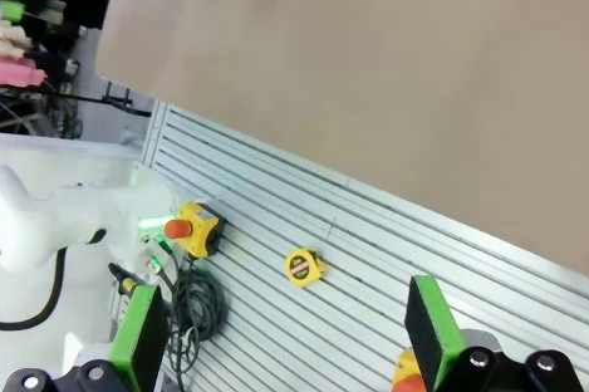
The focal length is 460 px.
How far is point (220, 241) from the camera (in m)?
0.86
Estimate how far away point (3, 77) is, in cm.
152.7
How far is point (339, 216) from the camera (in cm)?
70.0
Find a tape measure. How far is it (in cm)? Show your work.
Location: (305, 269)
Edges: (294, 250), (311, 282)
Size in pixels = √((311 − 294)² + (282 − 250)²) = 36 px
Real size ≈ 5.9 cm
Distance = focal length × real size / size in pixels = 460 × 5.9 / 36 = 75.4 cm
